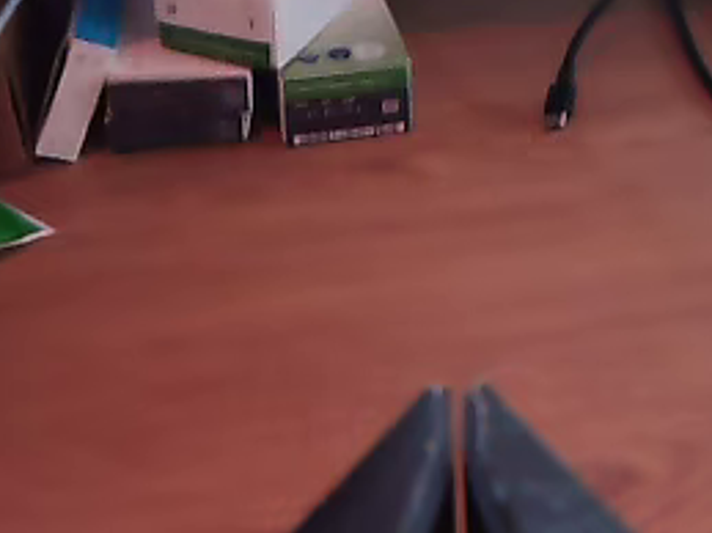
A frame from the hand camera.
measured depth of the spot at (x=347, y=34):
18.9 inches
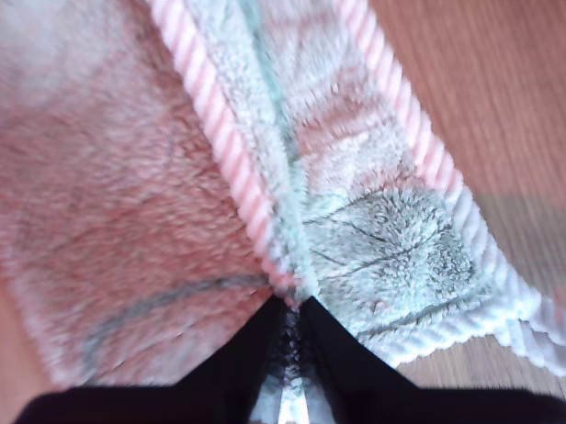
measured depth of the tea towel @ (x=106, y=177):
5.5 inches
